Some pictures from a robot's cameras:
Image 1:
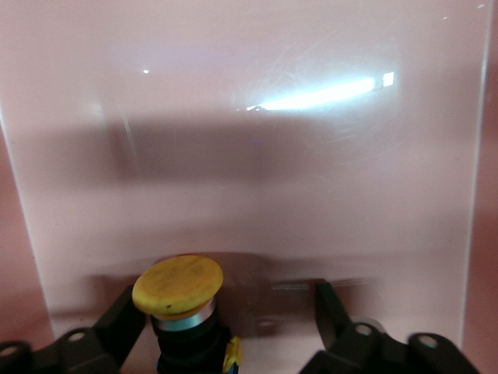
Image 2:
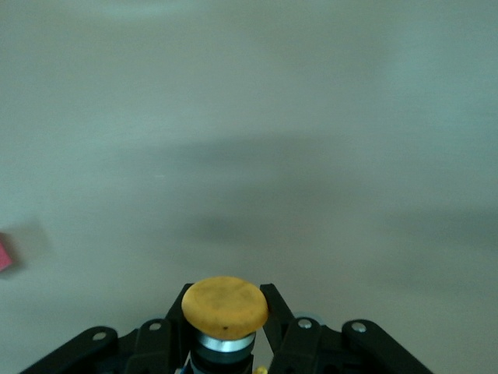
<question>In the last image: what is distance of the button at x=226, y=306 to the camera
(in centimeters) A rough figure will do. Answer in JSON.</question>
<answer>{"answer_cm": 12}</answer>
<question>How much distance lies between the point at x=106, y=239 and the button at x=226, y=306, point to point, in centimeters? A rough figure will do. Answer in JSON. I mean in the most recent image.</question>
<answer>{"answer_cm": 33}</answer>
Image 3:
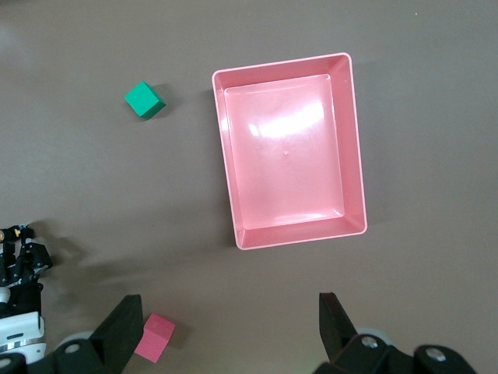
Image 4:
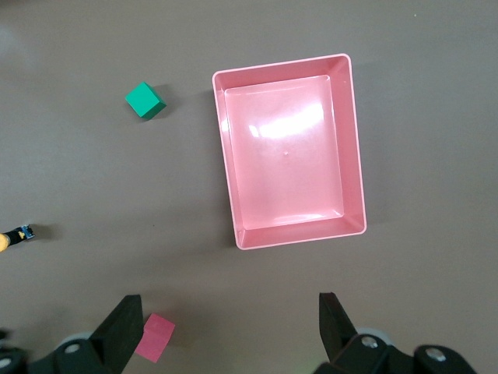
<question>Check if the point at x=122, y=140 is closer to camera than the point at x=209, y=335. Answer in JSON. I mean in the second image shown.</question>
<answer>{"answer": false}</answer>
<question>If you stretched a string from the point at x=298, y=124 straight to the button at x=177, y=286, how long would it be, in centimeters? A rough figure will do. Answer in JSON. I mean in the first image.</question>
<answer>{"answer_cm": 9}</answer>
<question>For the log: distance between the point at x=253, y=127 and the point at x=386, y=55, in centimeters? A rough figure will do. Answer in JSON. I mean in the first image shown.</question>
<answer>{"answer_cm": 6}</answer>
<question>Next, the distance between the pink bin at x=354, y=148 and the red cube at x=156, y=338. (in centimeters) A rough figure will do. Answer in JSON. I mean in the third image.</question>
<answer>{"answer_cm": 55}</answer>
